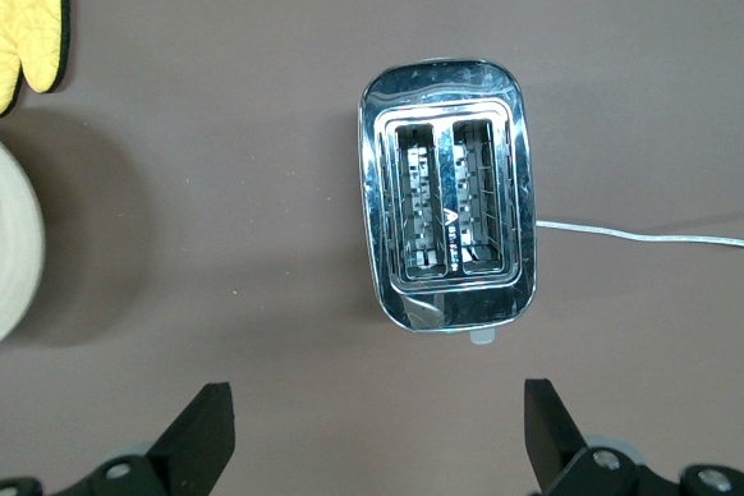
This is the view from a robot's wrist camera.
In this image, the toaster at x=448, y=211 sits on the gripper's right.
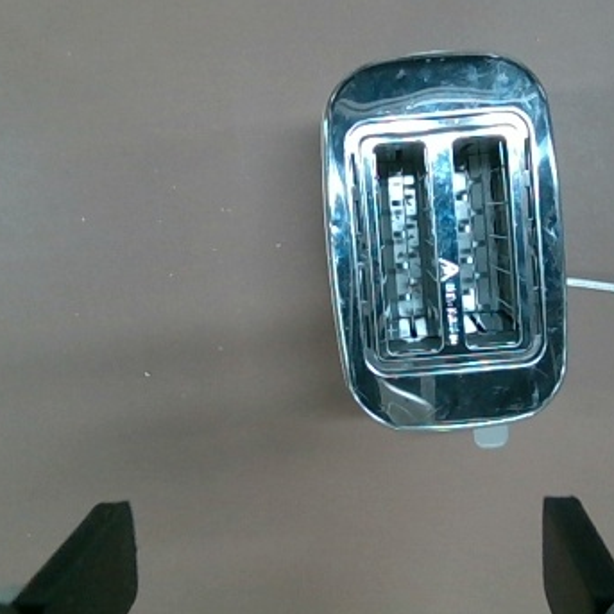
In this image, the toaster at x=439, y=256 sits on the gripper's right.
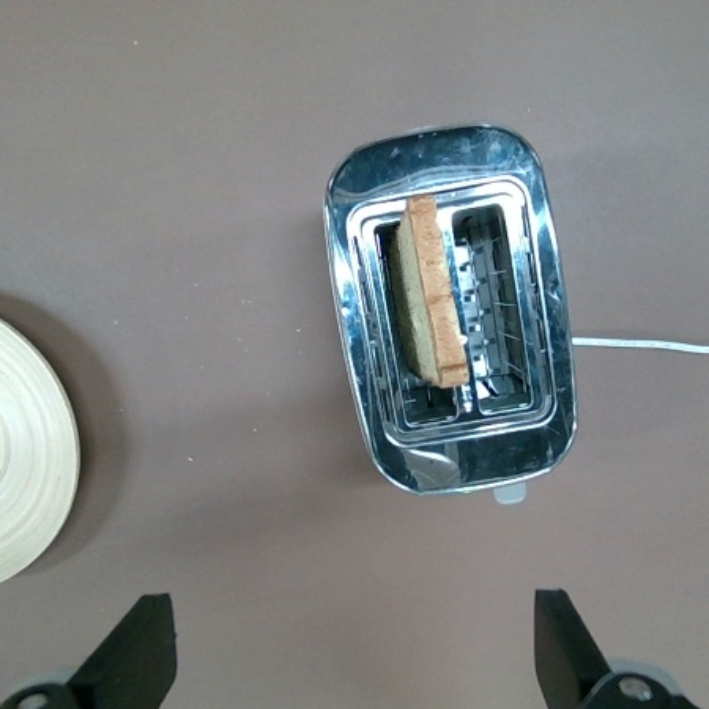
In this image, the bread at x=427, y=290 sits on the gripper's right.
